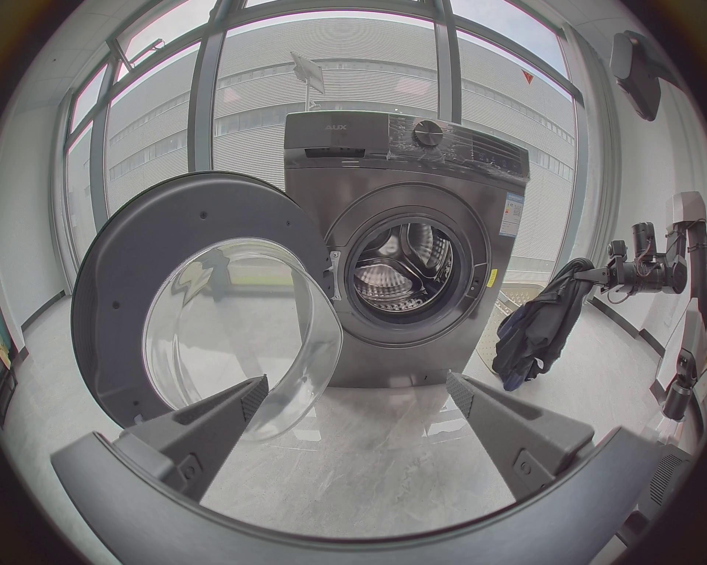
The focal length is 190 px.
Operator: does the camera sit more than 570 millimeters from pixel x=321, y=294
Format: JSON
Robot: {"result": false}
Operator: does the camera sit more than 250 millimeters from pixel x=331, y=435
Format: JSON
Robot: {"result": true}
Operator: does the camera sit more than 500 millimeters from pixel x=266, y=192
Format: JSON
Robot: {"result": false}
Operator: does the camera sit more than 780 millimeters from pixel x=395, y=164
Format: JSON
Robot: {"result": false}
